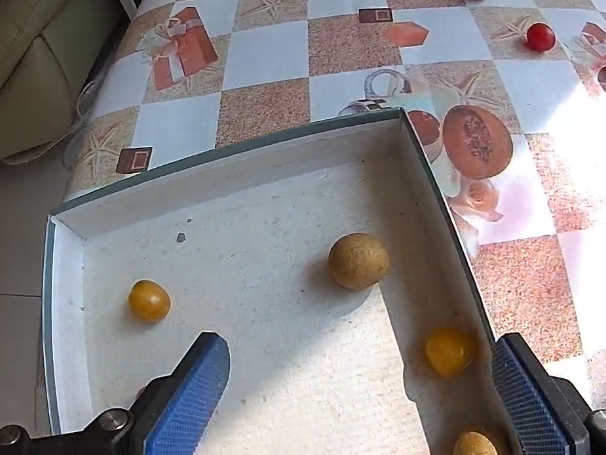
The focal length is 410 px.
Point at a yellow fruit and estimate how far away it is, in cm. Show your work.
Location: (448, 347)
Edges: (439, 374), (457, 330)
Size in pixels = √((457 − 439)² + (374 − 330)²) = 48 px
Real size ≈ 2.1 cm
Distance = focal length × real size ÷ size in pixels = 410 × 2.1 ÷ 48 = 17.9 cm
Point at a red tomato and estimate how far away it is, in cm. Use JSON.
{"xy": [539, 37], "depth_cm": 24.7}
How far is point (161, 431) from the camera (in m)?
0.069
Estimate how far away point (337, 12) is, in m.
0.289
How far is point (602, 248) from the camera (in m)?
0.197
